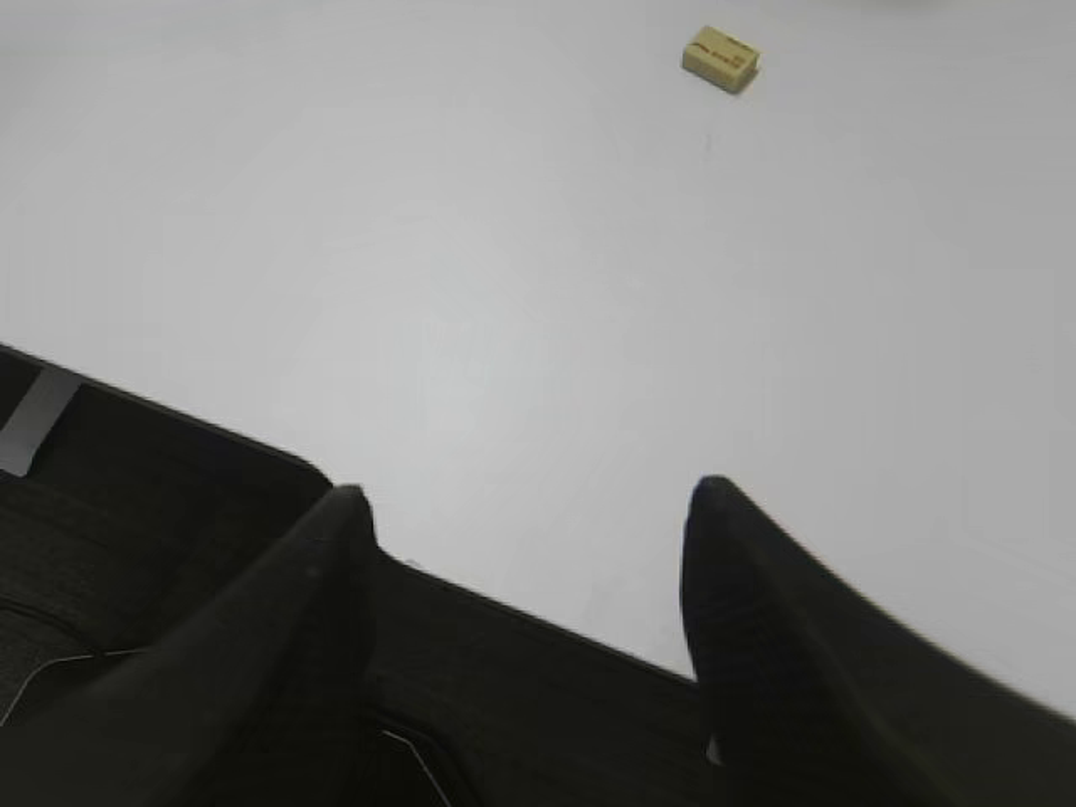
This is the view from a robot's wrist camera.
longest side of the yellow eraser block - 1.3 in.
estimated width of the yellow eraser block - 0.9 in.
